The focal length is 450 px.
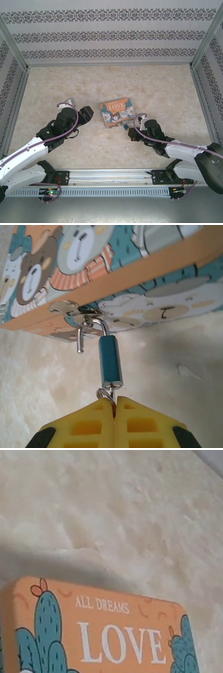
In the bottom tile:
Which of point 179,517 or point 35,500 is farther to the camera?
point 179,517

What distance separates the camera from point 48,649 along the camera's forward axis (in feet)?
0.80

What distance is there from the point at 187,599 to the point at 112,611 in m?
0.24

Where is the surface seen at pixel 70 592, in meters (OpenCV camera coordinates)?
(-0.025, 0.019, 0.271)

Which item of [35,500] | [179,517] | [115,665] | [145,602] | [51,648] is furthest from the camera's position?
[179,517]

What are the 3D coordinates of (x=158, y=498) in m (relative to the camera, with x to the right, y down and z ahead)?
(0.055, -0.073, 0.549)

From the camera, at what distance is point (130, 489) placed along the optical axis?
51.0 cm

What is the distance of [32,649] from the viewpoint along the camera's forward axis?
0.23 m

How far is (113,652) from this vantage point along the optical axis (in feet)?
0.92

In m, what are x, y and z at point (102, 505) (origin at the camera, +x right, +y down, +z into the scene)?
(-0.010, -0.055, 0.459)

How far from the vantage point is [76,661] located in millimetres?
254

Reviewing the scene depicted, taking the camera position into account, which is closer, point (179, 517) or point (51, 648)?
point (51, 648)

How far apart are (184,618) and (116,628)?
0.09 metres

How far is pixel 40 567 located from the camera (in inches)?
14.30

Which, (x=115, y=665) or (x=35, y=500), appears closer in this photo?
(x=115, y=665)

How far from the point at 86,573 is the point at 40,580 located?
0.15 meters

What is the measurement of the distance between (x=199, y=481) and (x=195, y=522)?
3.36 inches

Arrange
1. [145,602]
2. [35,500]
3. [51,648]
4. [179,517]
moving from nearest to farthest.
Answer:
[51,648]
[145,602]
[35,500]
[179,517]

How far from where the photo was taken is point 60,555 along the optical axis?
0.39 metres

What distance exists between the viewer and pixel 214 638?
21.10 inches

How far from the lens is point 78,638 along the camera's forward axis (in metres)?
0.26

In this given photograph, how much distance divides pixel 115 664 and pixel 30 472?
196 mm

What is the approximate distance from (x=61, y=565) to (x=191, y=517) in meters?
0.27
